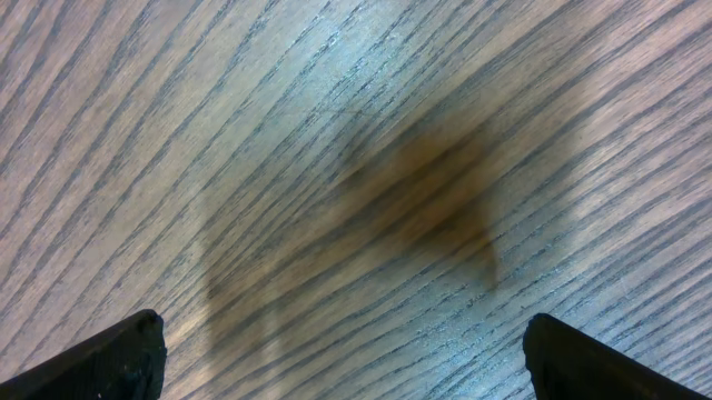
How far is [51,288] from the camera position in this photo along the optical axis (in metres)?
0.13

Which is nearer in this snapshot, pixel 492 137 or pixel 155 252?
pixel 492 137

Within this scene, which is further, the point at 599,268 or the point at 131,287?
the point at 131,287

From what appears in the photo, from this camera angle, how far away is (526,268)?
110 millimetres

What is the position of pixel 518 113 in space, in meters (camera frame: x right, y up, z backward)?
(0.047, 0.024, -0.101)

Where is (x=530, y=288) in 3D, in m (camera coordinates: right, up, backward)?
(0.055, -0.028, -0.111)

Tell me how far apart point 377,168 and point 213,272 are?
0.07 m

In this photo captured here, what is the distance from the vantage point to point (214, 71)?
0.11 metres

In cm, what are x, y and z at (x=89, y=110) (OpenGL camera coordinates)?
(-8.6, 2.9, -11.7)

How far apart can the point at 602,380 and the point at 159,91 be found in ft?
0.45

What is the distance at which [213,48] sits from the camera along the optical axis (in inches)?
4.25

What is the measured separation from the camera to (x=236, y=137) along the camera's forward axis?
11.3cm

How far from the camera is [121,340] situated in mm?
75

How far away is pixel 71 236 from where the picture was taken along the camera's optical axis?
12.7 cm

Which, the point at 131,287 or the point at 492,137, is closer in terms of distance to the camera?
the point at 492,137

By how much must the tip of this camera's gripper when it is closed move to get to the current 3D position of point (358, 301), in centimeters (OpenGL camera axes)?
(0.2, 0.1, -2.4)

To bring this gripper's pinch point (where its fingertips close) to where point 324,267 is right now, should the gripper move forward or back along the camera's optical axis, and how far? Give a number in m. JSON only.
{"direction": "forward", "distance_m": 0.023}

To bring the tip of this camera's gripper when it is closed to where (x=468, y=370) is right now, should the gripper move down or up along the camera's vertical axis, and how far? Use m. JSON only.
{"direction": "down", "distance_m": 0.022}

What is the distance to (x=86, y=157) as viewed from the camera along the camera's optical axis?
121 mm

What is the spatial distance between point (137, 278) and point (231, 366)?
1.82 inches

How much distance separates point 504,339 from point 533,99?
0.07 meters

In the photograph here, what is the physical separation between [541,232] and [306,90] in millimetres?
82

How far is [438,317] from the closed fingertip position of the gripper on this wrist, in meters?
0.04

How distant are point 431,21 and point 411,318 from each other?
0.09 metres

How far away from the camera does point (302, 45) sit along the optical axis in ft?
0.34
